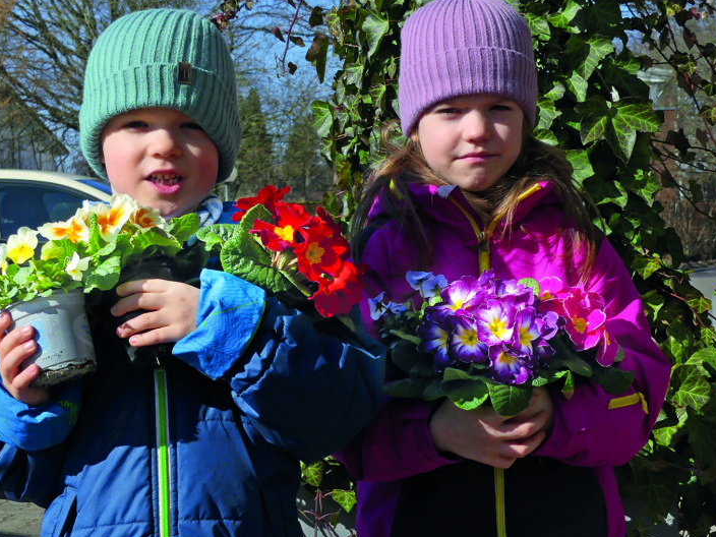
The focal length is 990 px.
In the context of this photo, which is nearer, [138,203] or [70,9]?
[138,203]

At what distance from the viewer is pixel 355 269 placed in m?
1.57

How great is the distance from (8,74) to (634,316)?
872 inches

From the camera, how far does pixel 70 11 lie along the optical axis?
75.9 feet

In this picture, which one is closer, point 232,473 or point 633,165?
point 232,473

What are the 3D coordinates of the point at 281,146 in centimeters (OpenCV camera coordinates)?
(-181, -285, 2325)

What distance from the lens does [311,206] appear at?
202 cm

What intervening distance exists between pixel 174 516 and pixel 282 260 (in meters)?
0.42

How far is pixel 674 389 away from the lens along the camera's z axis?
103 inches

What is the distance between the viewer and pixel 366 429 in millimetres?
1845

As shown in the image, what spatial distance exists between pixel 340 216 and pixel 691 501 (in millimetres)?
1240

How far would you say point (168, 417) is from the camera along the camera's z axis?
1.52 metres

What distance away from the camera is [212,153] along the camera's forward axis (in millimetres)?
1794

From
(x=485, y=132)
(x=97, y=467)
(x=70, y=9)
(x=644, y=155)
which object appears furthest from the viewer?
(x=70, y=9)

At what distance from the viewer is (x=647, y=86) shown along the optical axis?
2.57 metres

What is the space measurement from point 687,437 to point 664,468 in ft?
0.43

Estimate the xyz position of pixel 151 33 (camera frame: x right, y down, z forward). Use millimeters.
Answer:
(-371, -421, 1776)

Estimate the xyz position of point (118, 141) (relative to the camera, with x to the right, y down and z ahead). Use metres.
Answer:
(-0.42, -0.22, 1.75)

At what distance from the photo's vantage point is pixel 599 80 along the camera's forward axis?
8.48ft

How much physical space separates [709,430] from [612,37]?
1052 mm

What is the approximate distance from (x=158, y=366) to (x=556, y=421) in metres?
0.71

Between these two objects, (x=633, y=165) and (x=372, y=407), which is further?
(x=633, y=165)

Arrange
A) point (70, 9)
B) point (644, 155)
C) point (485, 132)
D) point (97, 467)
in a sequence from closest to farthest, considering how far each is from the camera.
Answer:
point (97, 467) → point (485, 132) → point (644, 155) → point (70, 9)
